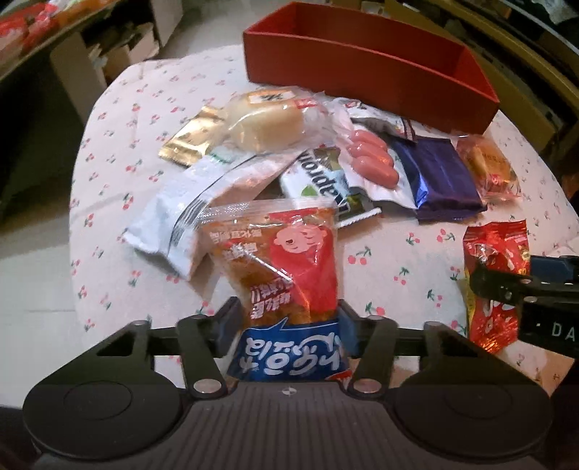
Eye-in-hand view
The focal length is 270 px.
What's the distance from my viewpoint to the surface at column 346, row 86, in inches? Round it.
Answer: 10in
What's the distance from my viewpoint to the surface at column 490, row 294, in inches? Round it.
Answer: 5in
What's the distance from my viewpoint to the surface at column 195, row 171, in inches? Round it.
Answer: 7in
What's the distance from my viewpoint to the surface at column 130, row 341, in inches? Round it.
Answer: 3in
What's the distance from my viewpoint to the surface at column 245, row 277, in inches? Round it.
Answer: 5in
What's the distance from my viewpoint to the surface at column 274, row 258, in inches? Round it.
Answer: 5in
